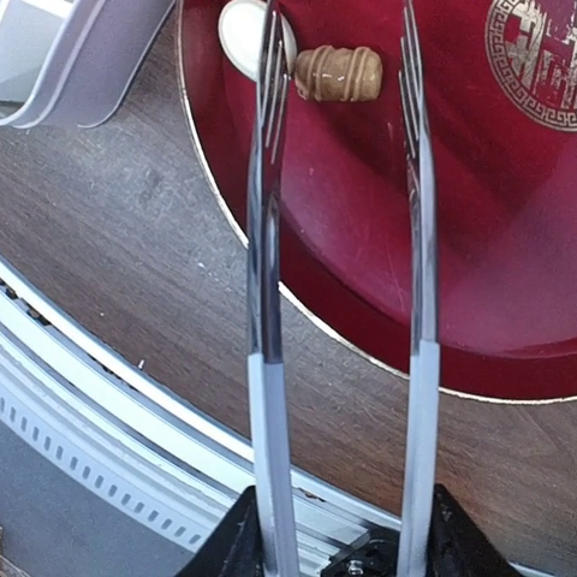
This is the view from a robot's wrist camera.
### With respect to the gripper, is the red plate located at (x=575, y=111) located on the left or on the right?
right

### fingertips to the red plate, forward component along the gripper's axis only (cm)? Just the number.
9.7

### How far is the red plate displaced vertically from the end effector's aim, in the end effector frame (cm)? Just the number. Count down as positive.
-9.7

